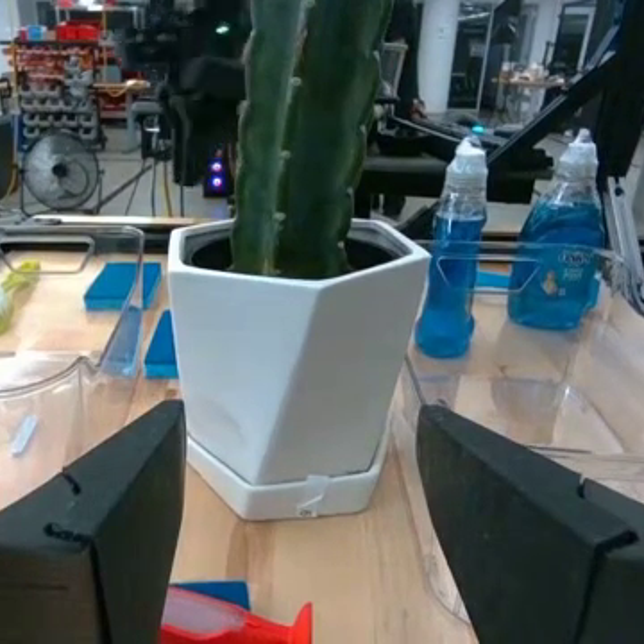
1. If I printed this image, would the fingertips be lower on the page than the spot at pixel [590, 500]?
no
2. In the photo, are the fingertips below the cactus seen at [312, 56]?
yes
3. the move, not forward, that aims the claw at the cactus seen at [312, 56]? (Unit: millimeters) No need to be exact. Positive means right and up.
13, 79
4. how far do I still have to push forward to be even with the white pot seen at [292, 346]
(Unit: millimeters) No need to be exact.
157
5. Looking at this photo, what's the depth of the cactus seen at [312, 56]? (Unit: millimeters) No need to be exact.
243
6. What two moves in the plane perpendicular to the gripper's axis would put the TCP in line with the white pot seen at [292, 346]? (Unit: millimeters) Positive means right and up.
7, -47
